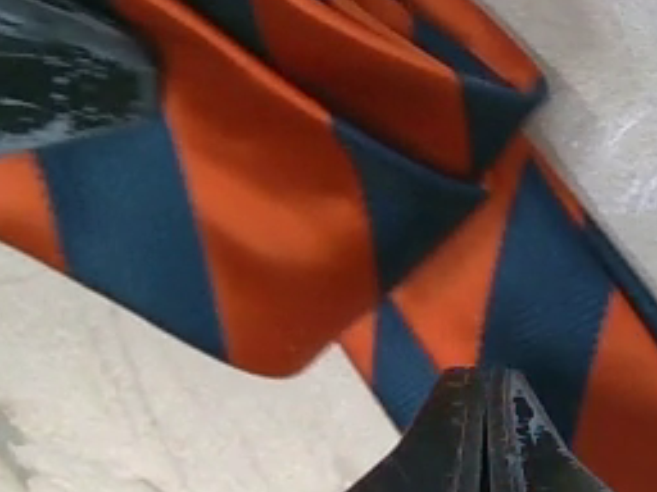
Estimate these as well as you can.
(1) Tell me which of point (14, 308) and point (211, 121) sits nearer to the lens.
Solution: Point (211, 121)
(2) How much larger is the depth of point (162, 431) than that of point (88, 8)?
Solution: 3.8 inches
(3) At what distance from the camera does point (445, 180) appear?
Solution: 5.5 inches
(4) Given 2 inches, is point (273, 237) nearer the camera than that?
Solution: No
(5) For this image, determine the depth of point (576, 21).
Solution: 6.0 inches
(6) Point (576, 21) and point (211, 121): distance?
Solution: 2.3 inches
